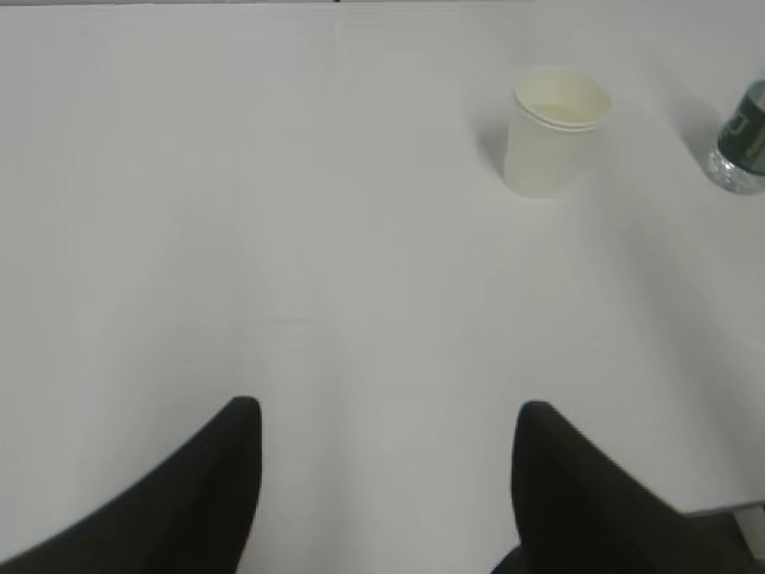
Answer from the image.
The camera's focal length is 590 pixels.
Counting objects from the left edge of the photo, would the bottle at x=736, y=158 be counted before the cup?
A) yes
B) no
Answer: B
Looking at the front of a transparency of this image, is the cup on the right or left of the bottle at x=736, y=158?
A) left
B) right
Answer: A
